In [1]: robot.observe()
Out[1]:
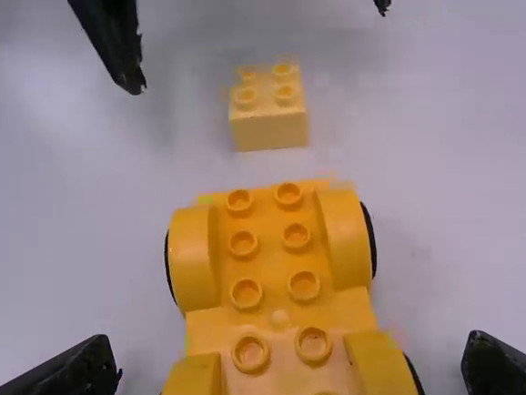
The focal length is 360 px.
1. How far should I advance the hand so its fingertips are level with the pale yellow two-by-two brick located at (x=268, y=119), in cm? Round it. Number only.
8
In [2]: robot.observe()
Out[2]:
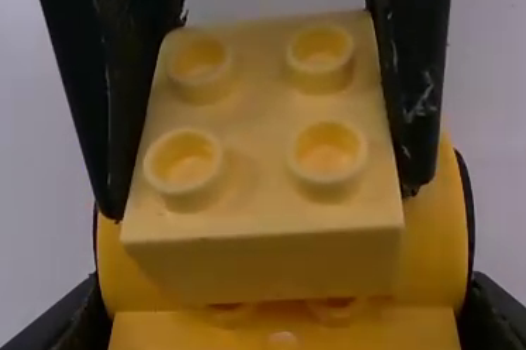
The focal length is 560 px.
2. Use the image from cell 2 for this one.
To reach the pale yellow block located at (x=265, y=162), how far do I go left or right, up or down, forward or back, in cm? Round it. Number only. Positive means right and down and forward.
+0, -4, -1
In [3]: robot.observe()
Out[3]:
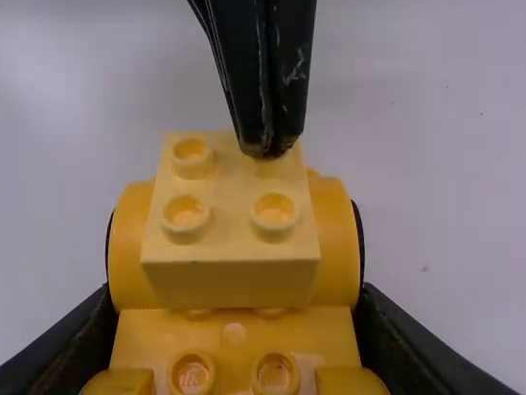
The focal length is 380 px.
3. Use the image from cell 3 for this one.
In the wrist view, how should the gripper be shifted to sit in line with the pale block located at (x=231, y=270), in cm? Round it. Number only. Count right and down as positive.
+0, -3
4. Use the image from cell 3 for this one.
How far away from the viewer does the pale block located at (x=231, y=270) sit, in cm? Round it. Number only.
7
